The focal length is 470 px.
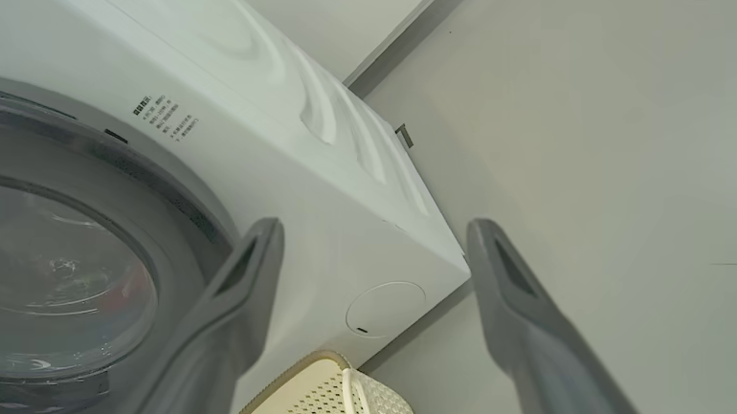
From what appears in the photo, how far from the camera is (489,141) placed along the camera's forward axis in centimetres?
77.7

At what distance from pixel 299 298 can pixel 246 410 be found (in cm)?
18.7

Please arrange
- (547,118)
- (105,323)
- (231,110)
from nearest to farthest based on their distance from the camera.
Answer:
(231,110)
(105,323)
(547,118)

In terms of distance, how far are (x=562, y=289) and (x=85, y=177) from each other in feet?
1.66

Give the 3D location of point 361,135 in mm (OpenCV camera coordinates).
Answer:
(-11, -103, 671)

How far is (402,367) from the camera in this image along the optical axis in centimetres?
65.7

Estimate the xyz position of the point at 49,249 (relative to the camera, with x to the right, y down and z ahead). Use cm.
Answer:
(-33.3, 4.3, 47.7)

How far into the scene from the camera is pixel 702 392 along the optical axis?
409 millimetres

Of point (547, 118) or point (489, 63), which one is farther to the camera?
point (489, 63)

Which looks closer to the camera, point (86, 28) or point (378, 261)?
point (86, 28)

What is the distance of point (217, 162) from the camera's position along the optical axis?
1.418ft

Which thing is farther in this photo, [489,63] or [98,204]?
[489,63]

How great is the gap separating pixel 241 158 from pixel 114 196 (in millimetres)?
114

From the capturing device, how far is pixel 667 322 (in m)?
0.46

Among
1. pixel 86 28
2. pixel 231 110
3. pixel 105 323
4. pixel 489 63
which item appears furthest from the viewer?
pixel 489 63

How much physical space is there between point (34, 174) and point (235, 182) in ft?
0.54

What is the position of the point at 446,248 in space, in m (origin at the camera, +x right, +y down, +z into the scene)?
(0.100, 0.052, 0.610)

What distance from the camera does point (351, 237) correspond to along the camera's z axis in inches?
20.62

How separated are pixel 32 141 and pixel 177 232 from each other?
13.3cm

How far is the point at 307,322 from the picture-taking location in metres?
0.58

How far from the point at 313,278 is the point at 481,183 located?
33.2 centimetres

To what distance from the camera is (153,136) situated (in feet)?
1.32

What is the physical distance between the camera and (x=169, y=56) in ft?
1.29
